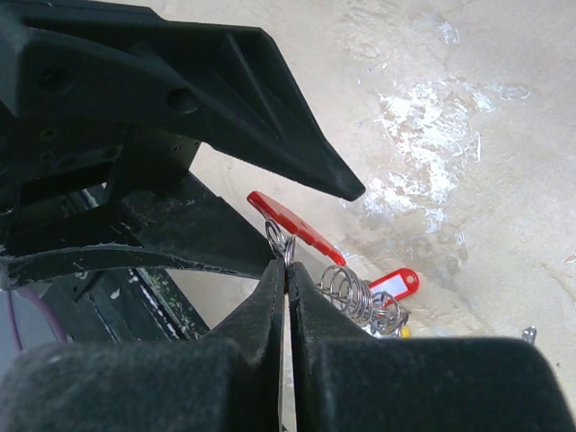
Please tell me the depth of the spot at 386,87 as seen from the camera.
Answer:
about 13.5 inches
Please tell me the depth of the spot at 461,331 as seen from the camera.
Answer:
about 11.0 inches
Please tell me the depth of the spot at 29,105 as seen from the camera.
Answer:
about 3.6 inches
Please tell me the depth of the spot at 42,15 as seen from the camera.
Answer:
about 3.5 inches
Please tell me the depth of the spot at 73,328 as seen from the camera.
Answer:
about 16.9 inches
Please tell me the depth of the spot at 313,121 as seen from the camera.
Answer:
about 6.2 inches
